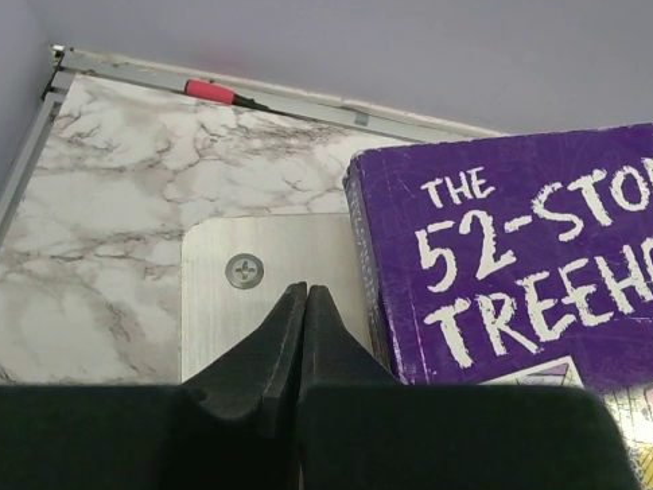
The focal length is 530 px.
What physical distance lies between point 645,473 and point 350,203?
96 millimetres

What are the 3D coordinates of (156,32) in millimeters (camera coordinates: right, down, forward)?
(-186, -232, 571)

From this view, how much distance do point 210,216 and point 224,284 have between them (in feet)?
1.296

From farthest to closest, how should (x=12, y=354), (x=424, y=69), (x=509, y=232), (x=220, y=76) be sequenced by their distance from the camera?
(x=220, y=76) > (x=424, y=69) > (x=12, y=354) > (x=509, y=232)

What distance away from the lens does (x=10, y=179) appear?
1.795 ft

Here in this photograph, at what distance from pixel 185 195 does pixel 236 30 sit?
18.3 cm

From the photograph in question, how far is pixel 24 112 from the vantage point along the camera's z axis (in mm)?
577

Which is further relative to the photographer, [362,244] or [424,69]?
[424,69]

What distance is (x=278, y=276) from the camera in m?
0.167

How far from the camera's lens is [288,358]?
9.3cm

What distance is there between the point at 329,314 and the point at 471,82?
51.9 cm

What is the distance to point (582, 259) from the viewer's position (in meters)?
0.136

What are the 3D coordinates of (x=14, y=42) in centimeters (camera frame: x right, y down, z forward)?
(-32.2, -20.9, 53.6)

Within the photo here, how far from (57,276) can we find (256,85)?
0.302 m

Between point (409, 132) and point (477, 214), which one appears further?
point (409, 132)

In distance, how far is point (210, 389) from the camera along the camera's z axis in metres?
0.077

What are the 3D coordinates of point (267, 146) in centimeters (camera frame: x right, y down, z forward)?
(-6.6, -11.1, 58.8)

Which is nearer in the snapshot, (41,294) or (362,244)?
(362,244)

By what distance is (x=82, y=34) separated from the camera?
59.0 cm

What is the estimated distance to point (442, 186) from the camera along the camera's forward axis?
5.54 inches

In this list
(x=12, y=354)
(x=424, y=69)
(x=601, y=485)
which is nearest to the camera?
(x=601, y=485)

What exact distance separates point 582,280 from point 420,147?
0.055 meters

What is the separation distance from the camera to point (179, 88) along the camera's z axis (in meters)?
0.602
